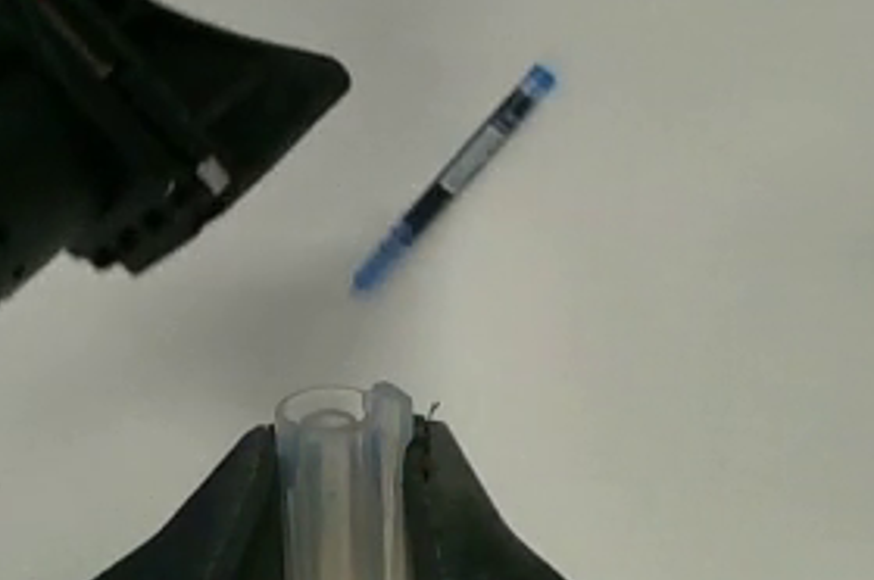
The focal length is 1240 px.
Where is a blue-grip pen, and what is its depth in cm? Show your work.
Location: (535, 88)
Edge pixels: (355, 292), (548, 72)
Size in the image = √((548 - 355)² + (292 - 72)²) = 293 px
Actual size ≈ 11.3 cm
Distance = focal length × actual size / size in the image = 1240 × 11.3 / 293 = 47.8 cm
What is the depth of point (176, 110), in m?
0.344
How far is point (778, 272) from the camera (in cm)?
35.9
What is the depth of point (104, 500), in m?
0.572
